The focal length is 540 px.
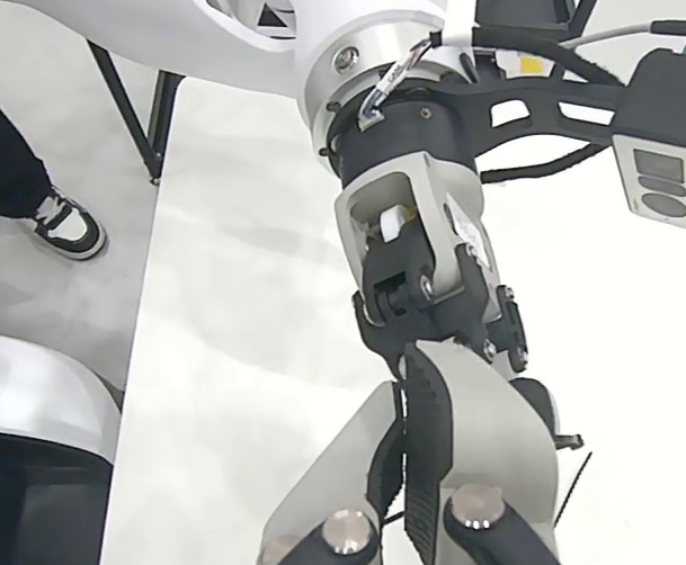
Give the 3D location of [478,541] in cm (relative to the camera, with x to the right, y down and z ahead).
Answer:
(1.9, 3.8, 7.4)

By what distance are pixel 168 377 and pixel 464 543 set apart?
38.3 centimetres

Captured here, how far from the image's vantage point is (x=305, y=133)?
521 millimetres

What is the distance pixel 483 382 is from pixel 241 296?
374 millimetres

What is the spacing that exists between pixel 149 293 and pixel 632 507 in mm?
413

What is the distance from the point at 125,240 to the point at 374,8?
941mm

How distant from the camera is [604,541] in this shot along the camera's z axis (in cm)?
36.5

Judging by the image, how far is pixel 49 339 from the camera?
39.13 inches

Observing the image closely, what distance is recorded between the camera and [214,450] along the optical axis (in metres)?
0.40

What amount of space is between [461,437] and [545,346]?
377 millimetres

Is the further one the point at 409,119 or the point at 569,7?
the point at 569,7

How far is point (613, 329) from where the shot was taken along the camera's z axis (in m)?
0.44

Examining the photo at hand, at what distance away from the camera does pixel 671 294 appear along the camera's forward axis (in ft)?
1.48

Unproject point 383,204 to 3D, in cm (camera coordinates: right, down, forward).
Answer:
(1.5, -2.7, 20.3)

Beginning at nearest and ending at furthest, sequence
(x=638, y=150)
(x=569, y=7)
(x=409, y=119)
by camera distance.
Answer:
(x=638, y=150), (x=409, y=119), (x=569, y=7)

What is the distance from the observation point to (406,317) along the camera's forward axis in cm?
18.8

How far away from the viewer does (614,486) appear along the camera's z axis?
15.07 inches

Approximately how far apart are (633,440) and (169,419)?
358mm

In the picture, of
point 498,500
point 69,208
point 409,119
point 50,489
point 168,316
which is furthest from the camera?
point 69,208

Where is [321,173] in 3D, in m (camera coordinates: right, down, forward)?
(-0.018, -0.093, 0.504)

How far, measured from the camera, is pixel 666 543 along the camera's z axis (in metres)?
0.36

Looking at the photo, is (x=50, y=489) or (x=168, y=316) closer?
(x=168, y=316)

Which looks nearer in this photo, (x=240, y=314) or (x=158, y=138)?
(x=240, y=314)
